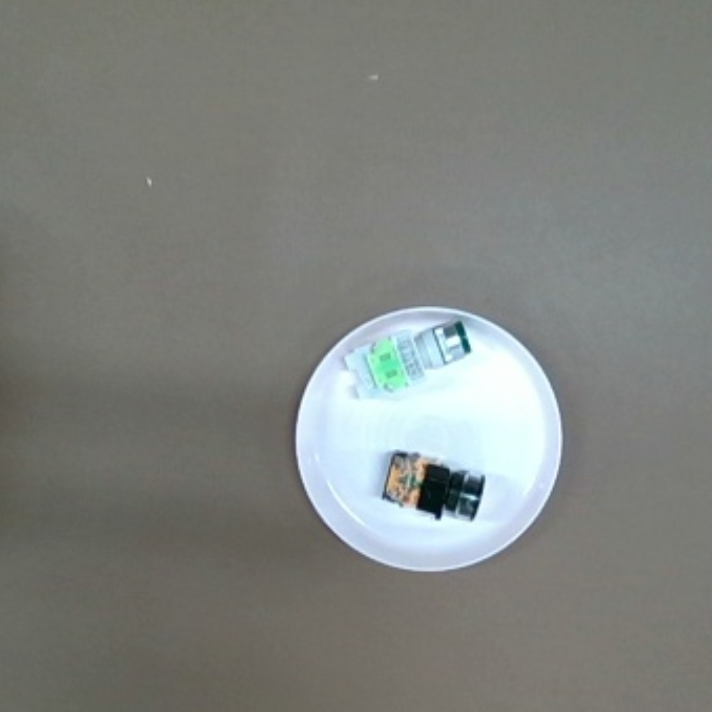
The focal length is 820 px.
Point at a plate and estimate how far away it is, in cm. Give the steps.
Pixel: (484, 412)
Opposite edges: (297, 438), (561, 438)
Size in the image = 561 − 297 = 264 px
Actual size ≈ 18.5 cm
Distance from the camera = focal length × actual size ÷ size in the image = 820 × 18.5 ÷ 264 = 57.5 cm
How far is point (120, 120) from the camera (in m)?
0.55
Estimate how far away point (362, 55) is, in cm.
53.4
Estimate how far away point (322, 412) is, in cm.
57.3
